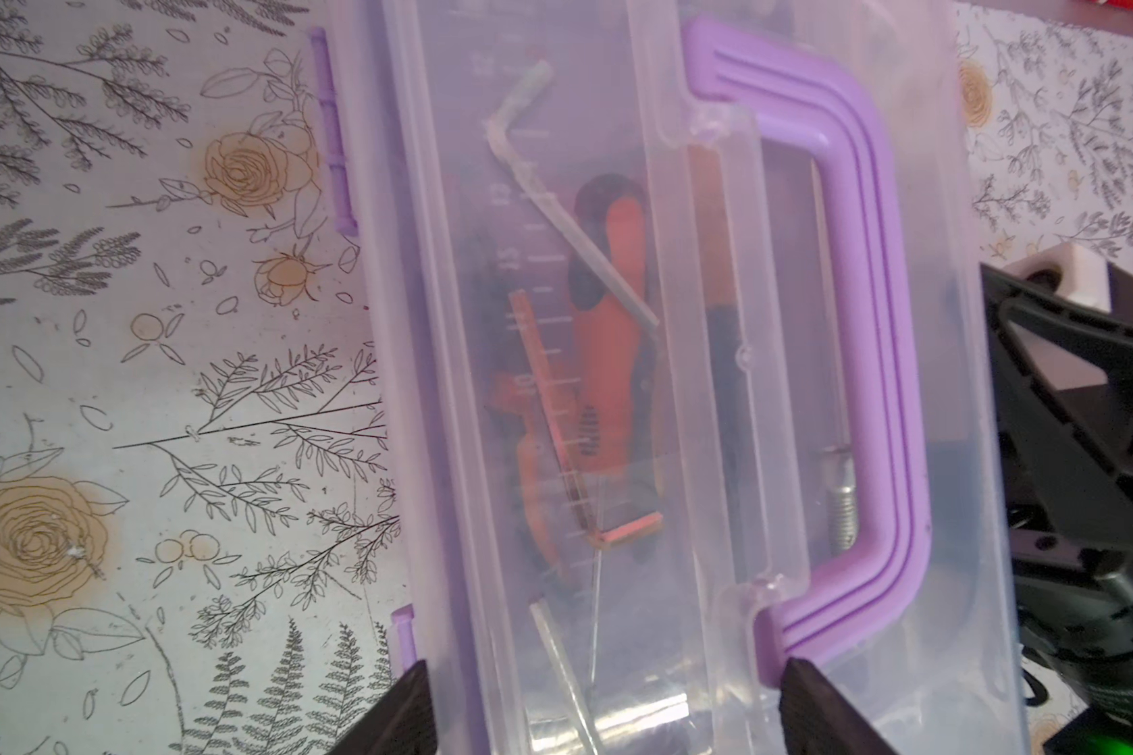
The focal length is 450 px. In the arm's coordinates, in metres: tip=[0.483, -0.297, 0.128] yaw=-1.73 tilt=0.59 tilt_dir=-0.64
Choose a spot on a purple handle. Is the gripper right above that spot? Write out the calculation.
Purple handle: at (815, 111)
Where the gripper would land: (531, 560)
Error right in the picture ≈ 0.040 m
Error up in the picture ≈ 0.114 m
Picture right, in the arm's axes = (cos(yaw), sin(yaw)) = (cos(-1.73), sin(-1.73)) = (-0.159, -0.987)
Picture up, in the arm's axes = (-sin(yaw), cos(yaw)) = (0.987, -0.159)
Move = error right × picture right + error up × picture up = 0.040 × (-0.159, -0.987) + 0.114 × (0.987, -0.159) = (0.106, -0.058) m
Target = tip + move = (0.483, -0.297) + (0.106, -0.058) = (0.589, -0.355) m
Length of the move = √(0.106² + (-0.058)²) = 0.121 m
Lined up (within 0.02 m)? 0.121 ≥ 0.02, so no
